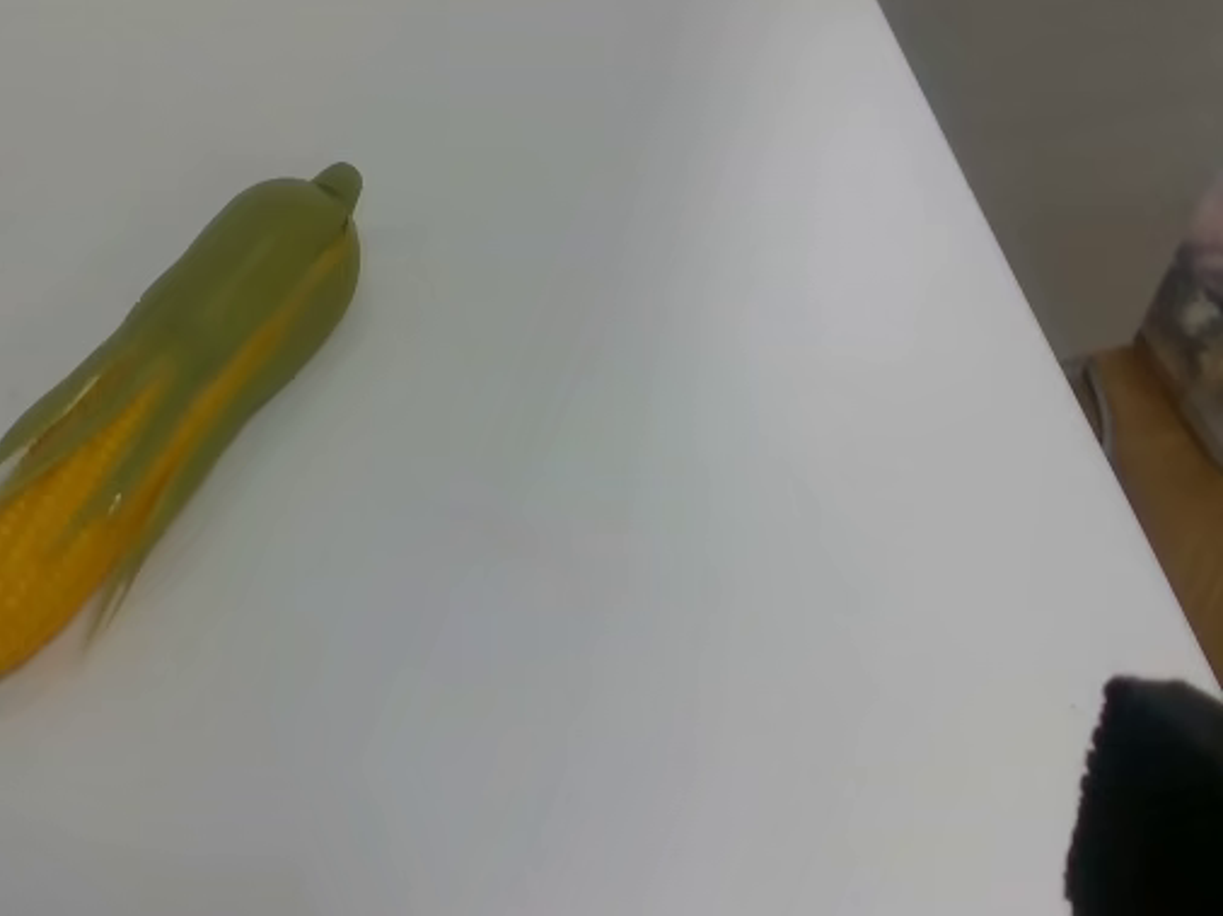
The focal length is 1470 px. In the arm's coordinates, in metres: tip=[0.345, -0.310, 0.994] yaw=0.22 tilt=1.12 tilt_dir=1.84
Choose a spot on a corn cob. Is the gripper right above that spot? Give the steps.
Corn cob: pixel (119, 443)
Spot straight below the gripper: below the image
Gap right in the image ≈ -0.105 m
Gap up in the image ≈ 0.208 m
Image right, in the arm's axes = (cos(yaw), sin(yaw)) = (cos(0.22), sin(0.22)) = (0.976, 0.218)
Image up, in the arm's axes = (-sin(yaw), cos(yaw)) = (-0.218, 0.976)
Move = gap right × image right + gap up × image up = -0.105 × (0.976, 0.218) + 0.208 × (-0.218, 0.976) = (-0.148, 0.180) m
New position = tip + move = (0.345, -0.310) + (-0.148, 0.180) = (0.197, -0.130) m
Length of the move = √((-0.148)² + 0.180²) = 0.233 m
Lined up (within 0.02 m)? 0.233 ≥ 0.02, so no
